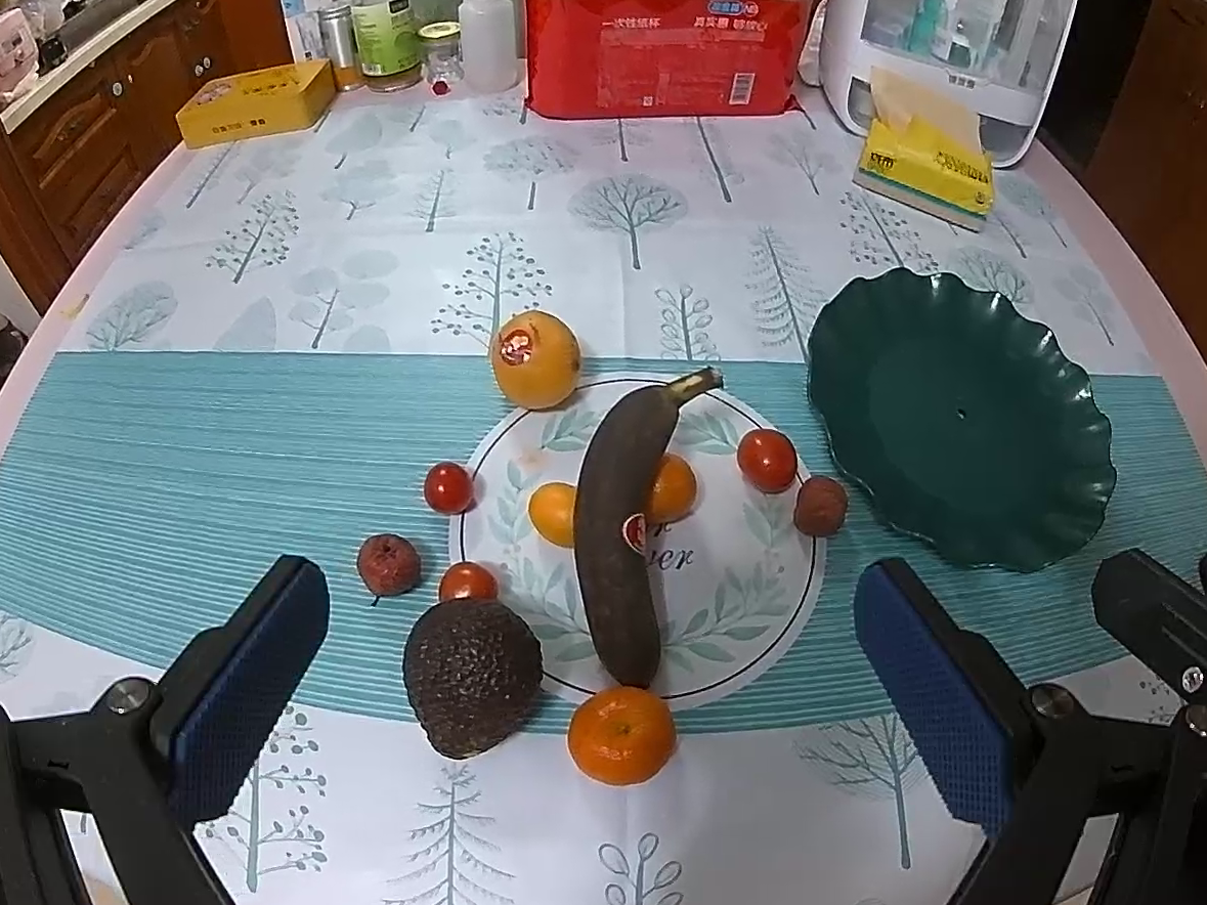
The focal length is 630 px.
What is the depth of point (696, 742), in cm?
25.7
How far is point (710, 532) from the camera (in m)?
0.328
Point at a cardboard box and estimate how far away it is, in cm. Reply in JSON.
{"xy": [277, 99], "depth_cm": 59.1}
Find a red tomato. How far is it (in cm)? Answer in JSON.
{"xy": [767, 456], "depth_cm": 32.9}
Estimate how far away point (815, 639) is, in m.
0.288
